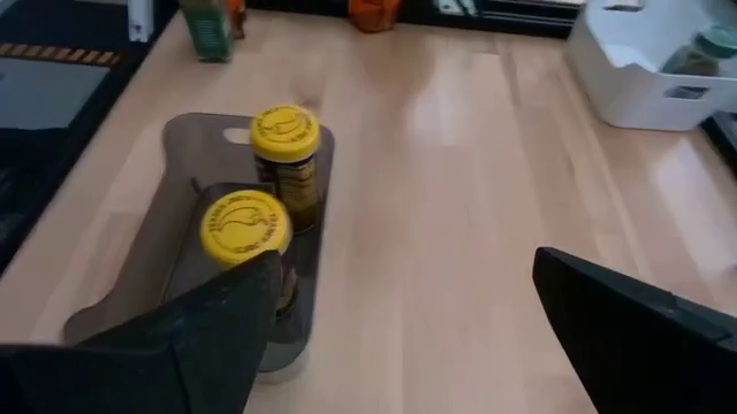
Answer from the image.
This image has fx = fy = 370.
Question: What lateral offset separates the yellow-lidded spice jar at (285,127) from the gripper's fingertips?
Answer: About 6.8 cm left, I think.

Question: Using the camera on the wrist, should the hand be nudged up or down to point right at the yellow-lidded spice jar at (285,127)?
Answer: Head up to aim at the yellow-lidded spice jar at (285,127).

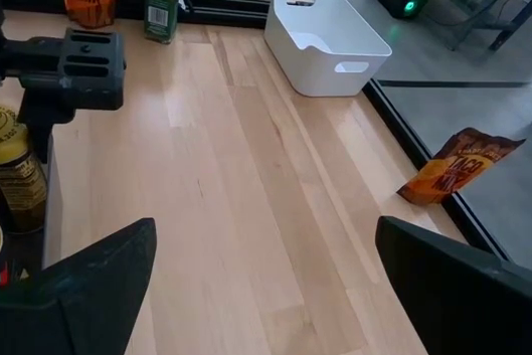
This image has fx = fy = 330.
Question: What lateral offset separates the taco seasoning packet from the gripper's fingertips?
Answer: About 25.0 cm right, I think.

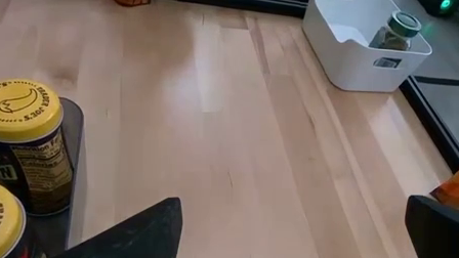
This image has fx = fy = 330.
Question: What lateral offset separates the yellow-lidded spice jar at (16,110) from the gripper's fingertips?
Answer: About 16.1 cm left, I think.

